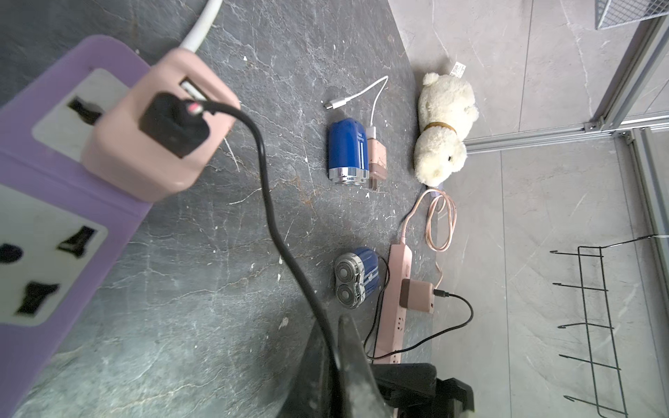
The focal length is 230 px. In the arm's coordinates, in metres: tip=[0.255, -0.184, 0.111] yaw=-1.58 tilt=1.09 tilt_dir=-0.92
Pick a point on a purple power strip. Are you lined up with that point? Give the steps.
Purple power strip: at (66, 177)
Where the gripper would land if it went straight down: (205, 294)
Offset right in the picture ~ -0.068 m
Offset up in the picture ~ 0.056 m
Picture right, in the arm's axes = (cos(yaw), sin(yaw)) = (cos(-1.58), sin(-1.58)) = (-0.009, -1.000)
Picture up, in the arm's axes = (-sin(yaw), cos(yaw)) = (1.000, -0.009)
Move = offset right * picture right + offset up * picture up = -0.068 * (-0.009, -1.000) + 0.056 * (1.000, -0.009) = (0.057, 0.067) m
Target = tip + move = (0.255, -0.184) + (0.057, 0.067) = (0.312, -0.117) m
Distance to move = sqrt(0.057**2 + 0.067**2) = 0.088 m
Lined up (within 0.02 m)? 0.088 >= 0.02, so no
